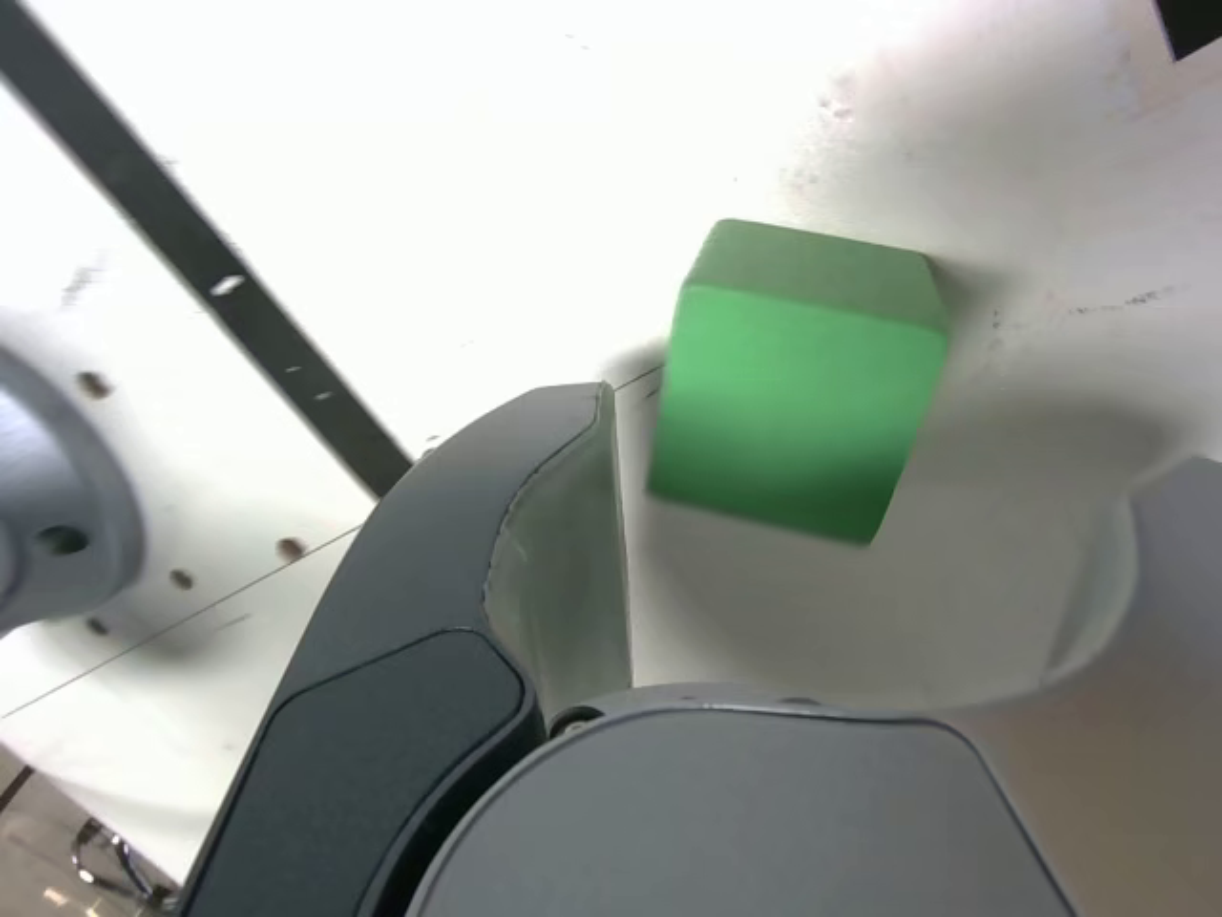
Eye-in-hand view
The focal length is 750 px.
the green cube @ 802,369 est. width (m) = 0.039
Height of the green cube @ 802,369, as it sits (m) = 0.041
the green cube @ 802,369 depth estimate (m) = 0.111
